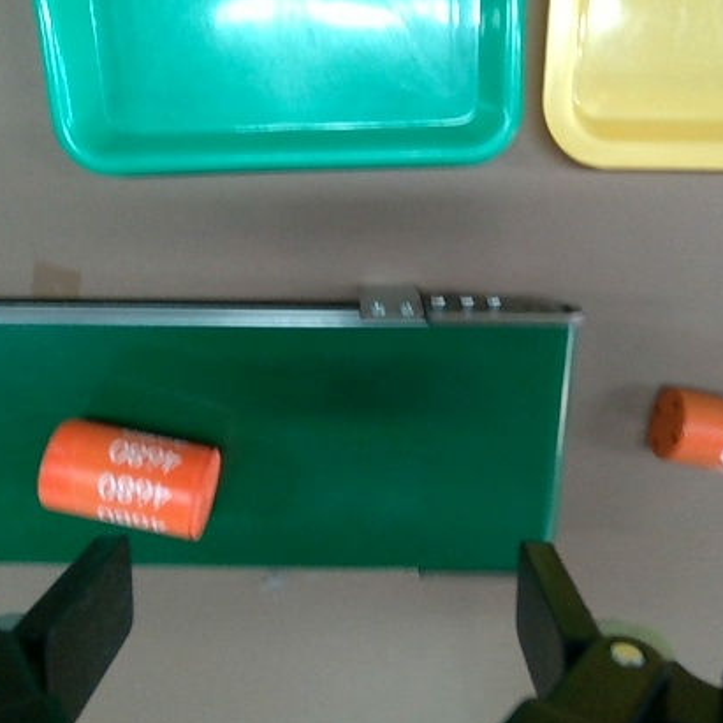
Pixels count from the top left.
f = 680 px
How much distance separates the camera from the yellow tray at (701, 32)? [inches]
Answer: 14 in.
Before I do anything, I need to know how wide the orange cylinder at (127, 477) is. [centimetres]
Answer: About 5 cm across.
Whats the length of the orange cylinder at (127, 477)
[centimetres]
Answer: 9 cm end to end.
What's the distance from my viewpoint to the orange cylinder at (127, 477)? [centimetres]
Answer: Maybe 35 cm.
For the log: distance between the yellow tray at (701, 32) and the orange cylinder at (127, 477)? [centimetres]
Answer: I get 39 cm.
